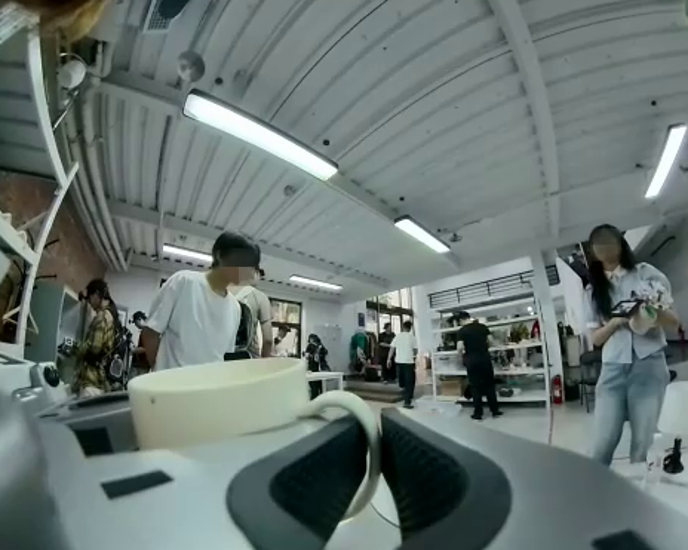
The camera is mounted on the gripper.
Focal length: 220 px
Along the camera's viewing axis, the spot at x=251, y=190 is 257.8 cm out.
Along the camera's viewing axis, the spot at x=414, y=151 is 203.3 cm out.
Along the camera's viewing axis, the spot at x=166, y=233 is 320.5 cm out.
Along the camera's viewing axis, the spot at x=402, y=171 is 228.0 cm out.
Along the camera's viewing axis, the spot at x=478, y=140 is 177.9 cm out.
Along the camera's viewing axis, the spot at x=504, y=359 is 318.6 cm out.
